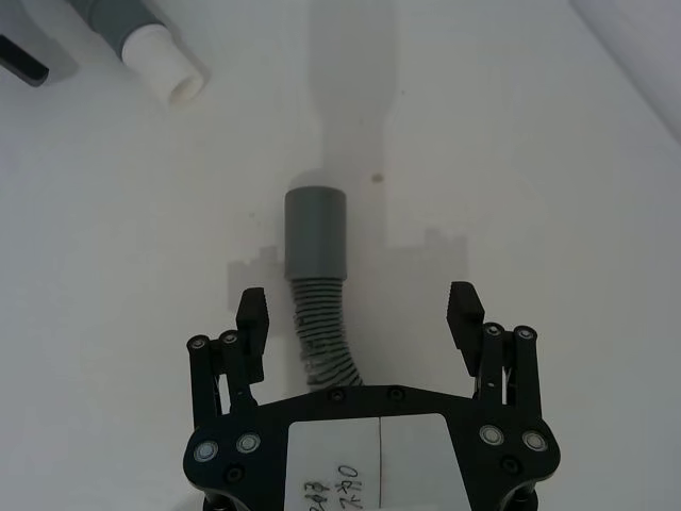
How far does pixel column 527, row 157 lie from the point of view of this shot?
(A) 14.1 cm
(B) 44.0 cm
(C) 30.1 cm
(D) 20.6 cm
D
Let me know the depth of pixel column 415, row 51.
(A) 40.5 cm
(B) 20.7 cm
B
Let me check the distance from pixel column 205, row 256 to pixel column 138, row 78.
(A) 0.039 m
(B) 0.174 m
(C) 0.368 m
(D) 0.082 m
D
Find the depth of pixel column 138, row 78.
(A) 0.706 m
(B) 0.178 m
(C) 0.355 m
B
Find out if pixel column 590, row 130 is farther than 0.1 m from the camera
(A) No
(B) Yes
B
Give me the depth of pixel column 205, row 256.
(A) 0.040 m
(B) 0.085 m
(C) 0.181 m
C
